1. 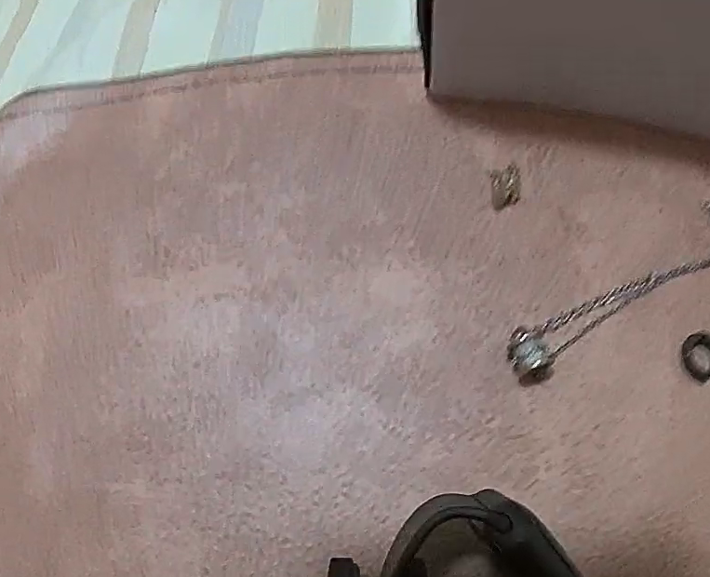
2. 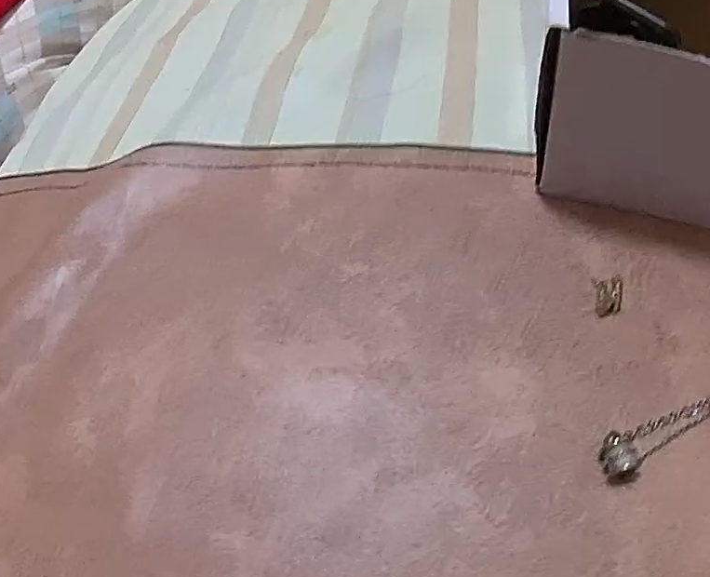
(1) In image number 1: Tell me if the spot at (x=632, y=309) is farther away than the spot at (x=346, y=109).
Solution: nope
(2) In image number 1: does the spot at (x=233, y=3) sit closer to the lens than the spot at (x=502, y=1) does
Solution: nope
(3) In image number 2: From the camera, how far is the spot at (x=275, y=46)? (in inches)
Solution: Looks like 10.7 inches.
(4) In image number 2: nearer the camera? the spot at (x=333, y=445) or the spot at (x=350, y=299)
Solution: It looks like the spot at (x=333, y=445) is nearer.
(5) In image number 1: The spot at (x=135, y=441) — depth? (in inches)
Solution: It's roughly 5.6 inches from the lens.
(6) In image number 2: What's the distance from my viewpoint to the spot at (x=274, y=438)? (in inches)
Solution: I'd estimate 6.3 inches.
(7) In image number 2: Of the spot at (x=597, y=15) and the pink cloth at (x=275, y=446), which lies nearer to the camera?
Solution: The closer one is the pink cloth at (x=275, y=446).
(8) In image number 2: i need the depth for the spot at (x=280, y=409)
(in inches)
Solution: Looks like 6.5 inches.
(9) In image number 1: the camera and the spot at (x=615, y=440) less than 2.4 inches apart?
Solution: nope
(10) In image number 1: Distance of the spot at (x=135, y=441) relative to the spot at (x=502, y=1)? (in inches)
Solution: I get 6.2 inches.
